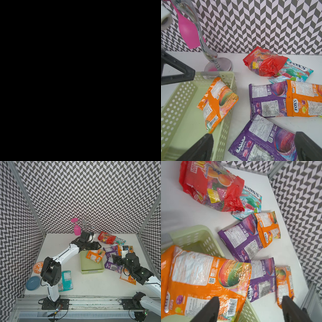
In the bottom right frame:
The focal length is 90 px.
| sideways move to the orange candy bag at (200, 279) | 0.092 m to the left |
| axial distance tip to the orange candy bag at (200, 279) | 0.071 m |
